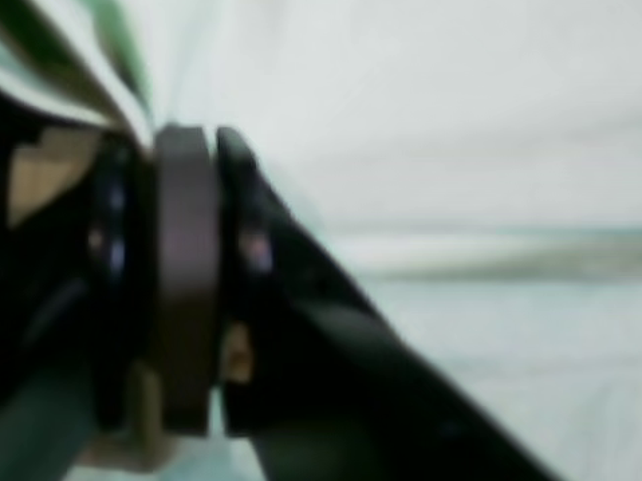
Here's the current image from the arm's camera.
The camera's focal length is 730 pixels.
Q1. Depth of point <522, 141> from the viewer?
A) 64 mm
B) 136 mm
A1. B) 136 mm

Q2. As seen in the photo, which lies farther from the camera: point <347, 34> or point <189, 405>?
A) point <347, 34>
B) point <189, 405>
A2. A) point <347, 34>

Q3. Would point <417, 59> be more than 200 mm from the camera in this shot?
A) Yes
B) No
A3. B) No

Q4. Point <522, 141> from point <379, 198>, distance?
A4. 27 mm

